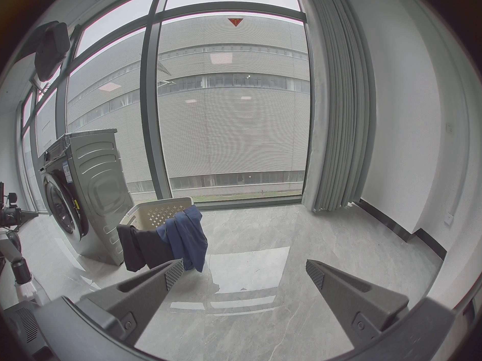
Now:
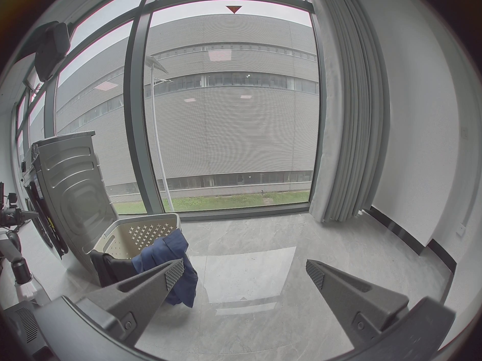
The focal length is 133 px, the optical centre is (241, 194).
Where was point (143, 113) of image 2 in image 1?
[157, 115]
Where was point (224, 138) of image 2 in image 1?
[227, 138]
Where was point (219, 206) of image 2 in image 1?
[222, 197]
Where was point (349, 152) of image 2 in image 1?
[335, 149]
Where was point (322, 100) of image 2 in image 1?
[312, 104]
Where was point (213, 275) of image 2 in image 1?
[218, 251]
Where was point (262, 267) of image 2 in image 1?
[259, 245]
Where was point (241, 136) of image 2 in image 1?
[242, 136]
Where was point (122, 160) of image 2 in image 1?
[136, 156]
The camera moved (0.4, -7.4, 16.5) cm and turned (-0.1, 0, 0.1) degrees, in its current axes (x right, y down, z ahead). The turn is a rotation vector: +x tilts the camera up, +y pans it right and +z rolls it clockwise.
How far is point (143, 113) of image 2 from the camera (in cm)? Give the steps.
Same point in image 1: (157, 115)
Lens distortion: too large to triangulate
Depth ≈ 77.0 cm
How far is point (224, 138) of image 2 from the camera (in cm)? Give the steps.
Same point in image 1: (227, 138)
Lens distortion: small
With the camera's turn undone = (227, 138) rotated by (0.1, 0, -0.1) degrees = (227, 138)
Disparity in x = 227 − 224 = 3 px, too small to triangulate
Depth ≈ 94.3 cm
